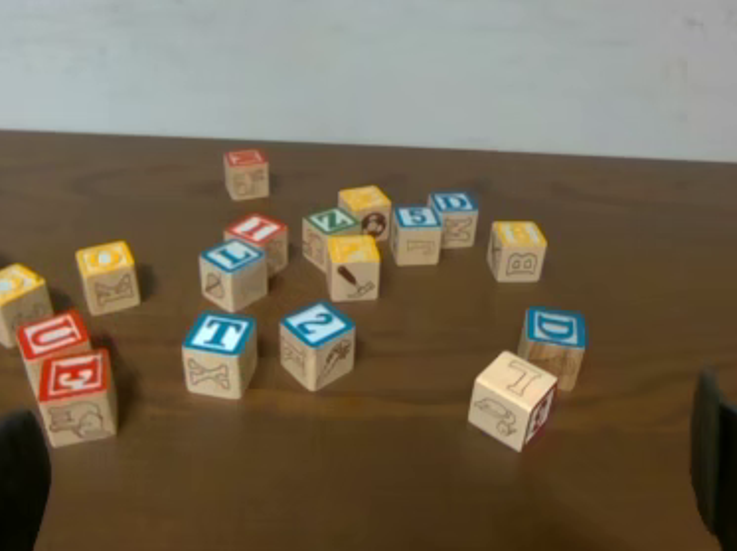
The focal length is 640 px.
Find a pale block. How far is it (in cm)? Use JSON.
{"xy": [514, 388], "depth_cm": 30.5}
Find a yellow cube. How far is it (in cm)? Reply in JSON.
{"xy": [105, 261], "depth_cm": 37.8}
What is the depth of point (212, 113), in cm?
61.1
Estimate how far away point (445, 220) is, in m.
0.45
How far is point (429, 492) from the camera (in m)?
0.29
